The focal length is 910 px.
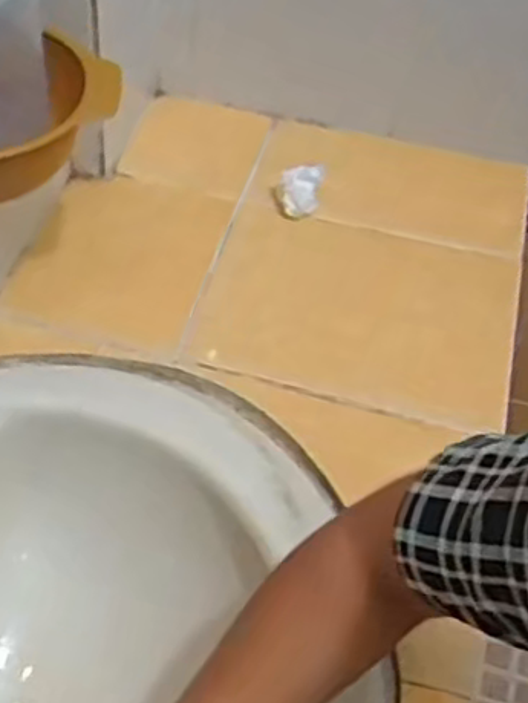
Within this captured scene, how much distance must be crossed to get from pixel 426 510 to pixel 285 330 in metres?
0.308

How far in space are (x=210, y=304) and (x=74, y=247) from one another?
0.131 m

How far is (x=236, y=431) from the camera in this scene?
0.673m

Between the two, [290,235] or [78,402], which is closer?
[78,402]

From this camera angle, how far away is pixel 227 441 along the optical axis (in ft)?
2.179

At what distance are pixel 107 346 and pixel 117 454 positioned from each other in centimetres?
8.9

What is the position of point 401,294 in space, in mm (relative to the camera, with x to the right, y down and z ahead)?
(113, -46, 774)

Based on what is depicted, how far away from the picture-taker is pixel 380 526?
49.8 centimetres

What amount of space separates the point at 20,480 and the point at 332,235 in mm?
339

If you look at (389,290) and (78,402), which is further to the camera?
(389,290)

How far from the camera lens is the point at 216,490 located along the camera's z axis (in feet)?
2.115

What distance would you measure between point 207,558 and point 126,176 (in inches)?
14.45

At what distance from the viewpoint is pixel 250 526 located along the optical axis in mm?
625

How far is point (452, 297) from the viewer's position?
30.66 inches

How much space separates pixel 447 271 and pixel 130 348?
0.285 meters

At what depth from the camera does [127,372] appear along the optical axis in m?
0.696

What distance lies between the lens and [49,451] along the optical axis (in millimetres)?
664

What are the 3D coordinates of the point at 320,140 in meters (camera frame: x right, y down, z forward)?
(0.051, -0.195, 0.872)

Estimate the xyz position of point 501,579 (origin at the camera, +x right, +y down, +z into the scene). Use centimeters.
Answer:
(9.7, 9.4, 37.9)

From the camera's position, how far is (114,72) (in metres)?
0.648

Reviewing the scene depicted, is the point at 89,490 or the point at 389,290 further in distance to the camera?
the point at 389,290
